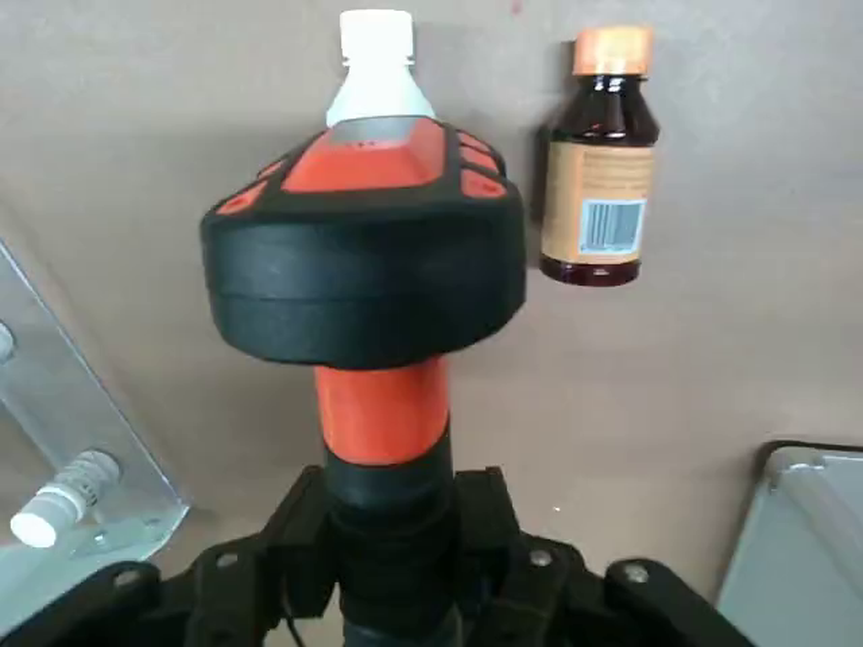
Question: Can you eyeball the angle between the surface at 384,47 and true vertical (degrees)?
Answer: 78

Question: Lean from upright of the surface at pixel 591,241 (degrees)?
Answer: 86

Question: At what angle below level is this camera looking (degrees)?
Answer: 64

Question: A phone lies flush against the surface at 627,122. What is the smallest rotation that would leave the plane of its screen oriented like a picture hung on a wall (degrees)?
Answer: 62

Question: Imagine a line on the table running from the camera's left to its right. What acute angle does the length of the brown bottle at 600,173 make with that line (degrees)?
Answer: 90

